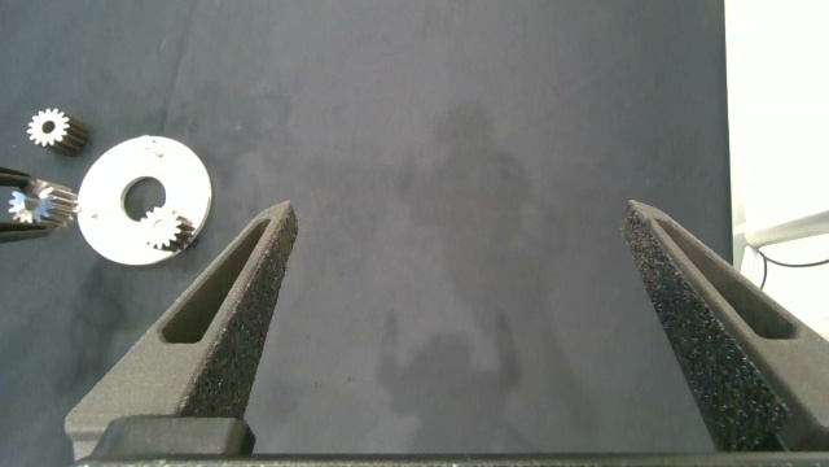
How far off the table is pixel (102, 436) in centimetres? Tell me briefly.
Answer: Measured up from the table, pixel (102, 436) is at 35.5 cm.
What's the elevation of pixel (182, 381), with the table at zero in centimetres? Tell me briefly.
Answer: Pixel (182, 381) is 35.0 cm above the table.
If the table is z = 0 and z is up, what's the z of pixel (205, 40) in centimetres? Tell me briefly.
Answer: Measured up from the table, pixel (205, 40) is at 0.0 cm.
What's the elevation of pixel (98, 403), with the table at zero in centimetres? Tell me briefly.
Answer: Measured up from the table, pixel (98, 403) is at 35.3 cm.
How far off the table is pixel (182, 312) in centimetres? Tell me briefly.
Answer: Relative to the table, the height of pixel (182, 312) is 34.0 cm.
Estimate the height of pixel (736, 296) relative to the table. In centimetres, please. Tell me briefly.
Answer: Measured up from the table, pixel (736, 296) is at 33.1 cm.
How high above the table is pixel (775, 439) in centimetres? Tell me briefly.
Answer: Measured up from the table, pixel (775, 439) is at 34.8 cm.
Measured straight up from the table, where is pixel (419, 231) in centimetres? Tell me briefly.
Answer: Pixel (419, 231) is 0.0 cm above the table.
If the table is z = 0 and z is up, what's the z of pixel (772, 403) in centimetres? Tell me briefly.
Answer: Measured up from the table, pixel (772, 403) is at 34.8 cm.
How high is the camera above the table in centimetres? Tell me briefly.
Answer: The lens's height over the table is 42.3 cm.
